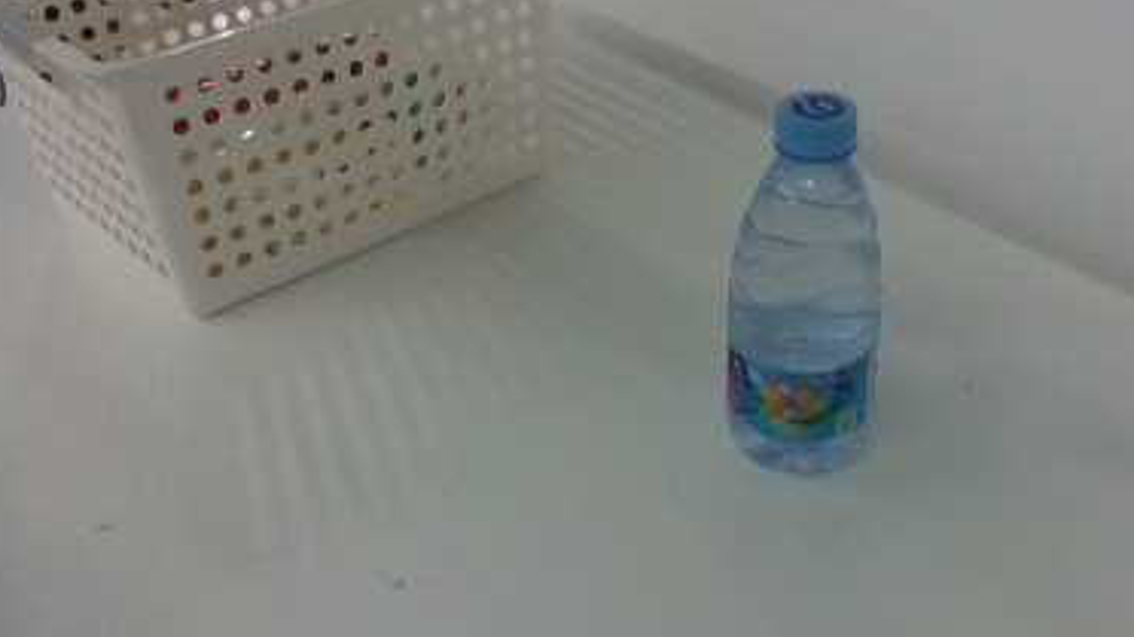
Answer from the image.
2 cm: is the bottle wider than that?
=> yes
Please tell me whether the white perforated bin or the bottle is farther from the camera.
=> white perforated bin
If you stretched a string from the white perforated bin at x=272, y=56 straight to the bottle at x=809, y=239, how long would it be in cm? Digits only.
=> 28.4
